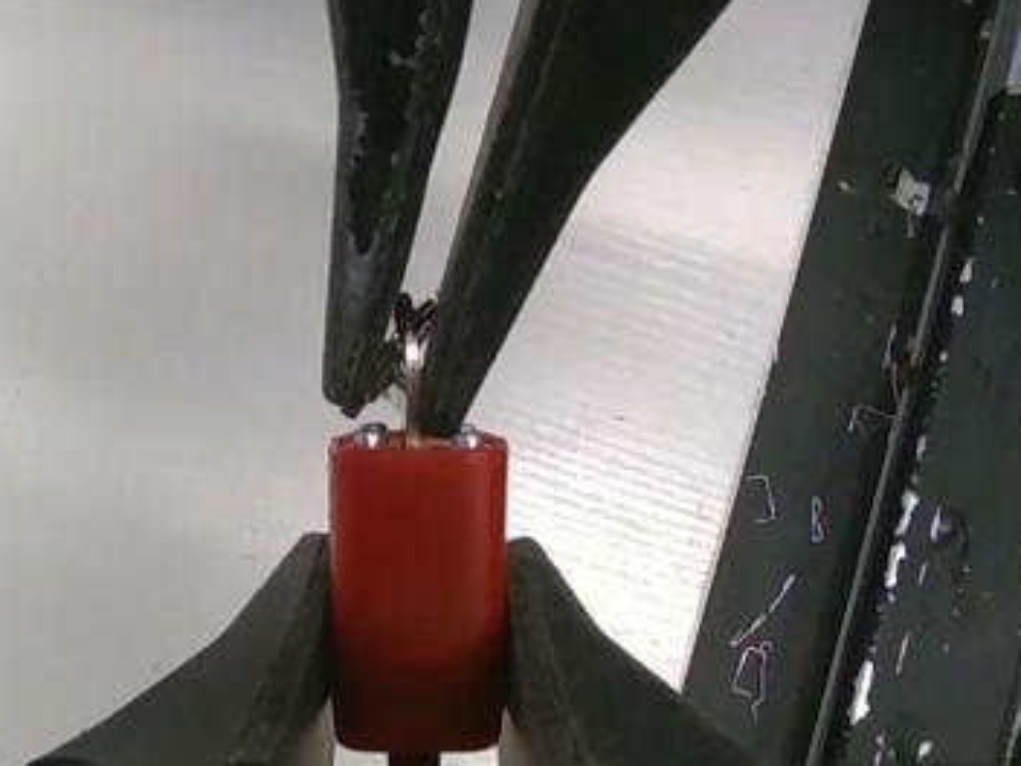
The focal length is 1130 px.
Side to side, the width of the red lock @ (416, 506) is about 0.02 m.
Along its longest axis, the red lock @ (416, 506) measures 0.03 m.
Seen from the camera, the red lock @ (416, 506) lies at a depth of 0.11 m.
